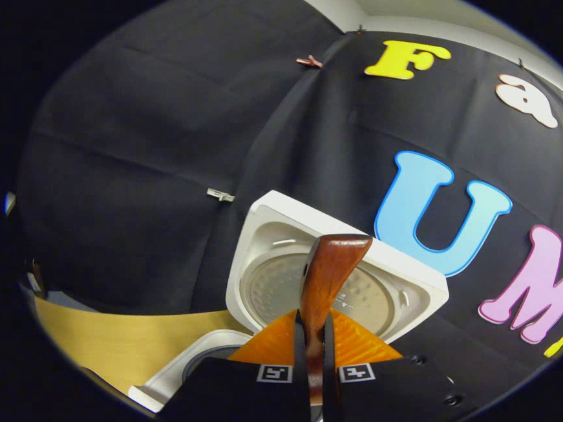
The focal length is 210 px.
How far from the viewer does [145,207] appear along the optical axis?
0.74m

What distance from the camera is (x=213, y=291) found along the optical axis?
0.81m

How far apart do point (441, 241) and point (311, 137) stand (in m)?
0.50

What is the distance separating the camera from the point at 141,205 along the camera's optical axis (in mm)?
723

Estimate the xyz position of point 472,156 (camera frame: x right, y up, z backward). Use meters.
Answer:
(0.520, 0.181, -0.372)

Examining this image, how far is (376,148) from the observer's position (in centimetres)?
51.5

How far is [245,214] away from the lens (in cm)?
71.7

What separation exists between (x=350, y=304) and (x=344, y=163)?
46.7 cm

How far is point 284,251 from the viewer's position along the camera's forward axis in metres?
0.20

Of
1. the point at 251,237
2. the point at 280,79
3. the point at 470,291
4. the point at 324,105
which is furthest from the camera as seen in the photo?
the point at 280,79

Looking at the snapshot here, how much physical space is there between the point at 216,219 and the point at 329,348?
0.75 metres

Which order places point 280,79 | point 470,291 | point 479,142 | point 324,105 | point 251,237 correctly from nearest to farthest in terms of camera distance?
point 251,237 → point 470,291 → point 479,142 → point 324,105 → point 280,79

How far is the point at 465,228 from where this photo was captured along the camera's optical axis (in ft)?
1.12

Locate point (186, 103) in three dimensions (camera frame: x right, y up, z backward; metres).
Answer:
(-0.375, 0.454, -0.619)

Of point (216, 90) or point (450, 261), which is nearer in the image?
point (450, 261)

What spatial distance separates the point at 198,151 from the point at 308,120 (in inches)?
17.68

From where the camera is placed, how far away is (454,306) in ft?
1.05

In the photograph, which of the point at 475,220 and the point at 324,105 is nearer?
the point at 475,220

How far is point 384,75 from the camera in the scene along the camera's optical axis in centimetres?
48.7

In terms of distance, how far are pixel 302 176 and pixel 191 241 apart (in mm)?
574

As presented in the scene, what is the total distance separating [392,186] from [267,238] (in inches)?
16.88

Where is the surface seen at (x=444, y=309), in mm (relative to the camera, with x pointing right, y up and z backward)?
(390, -281, -335)

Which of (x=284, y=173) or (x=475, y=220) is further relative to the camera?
(x=284, y=173)
